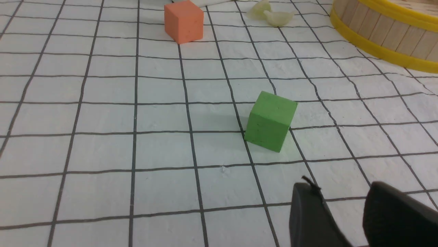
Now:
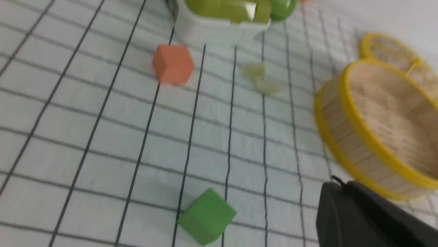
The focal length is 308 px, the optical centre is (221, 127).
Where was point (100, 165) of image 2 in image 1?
[152, 111]
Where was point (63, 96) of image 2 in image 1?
[97, 69]
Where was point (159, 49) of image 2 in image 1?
[166, 8]
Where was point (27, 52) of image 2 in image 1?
[52, 46]
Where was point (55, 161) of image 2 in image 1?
[111, 117]
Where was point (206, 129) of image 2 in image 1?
[237, 65]
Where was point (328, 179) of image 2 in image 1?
[378, 72]
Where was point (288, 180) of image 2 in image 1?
[338, 83]
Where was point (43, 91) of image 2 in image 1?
[78, 69]
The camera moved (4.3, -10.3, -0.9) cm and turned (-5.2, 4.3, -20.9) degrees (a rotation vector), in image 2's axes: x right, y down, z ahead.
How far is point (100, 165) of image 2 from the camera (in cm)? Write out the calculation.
Match in image 1: (152, 111)
Lens distortion: small
Corrected for the turn = (152, 111) rotated by (5.2, -4.3, 20.9) degrees = (143, 54)
Parallax in y = 54 − 165 = -111 px
Pixels from centre = 54 − 127 = -73 px
Depth = (focal length × move down − pixels from centre × move ahead) / parallax = (308 × (-10.3) − (-73) × (-0.9)) / (-111) = (-3172.4 − 65.7) / (-111) = -3238.1 / (-111) = 29.2 cm
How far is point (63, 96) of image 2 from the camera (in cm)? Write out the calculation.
Match in image 1: (97, 69)
Lens distortion: small
Corrected for the turn = (97, 69) rotated by (5.2, -4.3, 20.9) degrees = (102, -10)
Parallax in y = -10 − 96 = -106 px
Pixels from centre = -10 − 127 = -137 px
Depth = (focal length × move down − pixels from centre × move ahead) / parallax = (308 × (-10.3) − (-137) × (-0.9)) / (-106) = (-3172.4 − 123.3) / (-106) = -3295.7 / (-106) = 31.1 cm
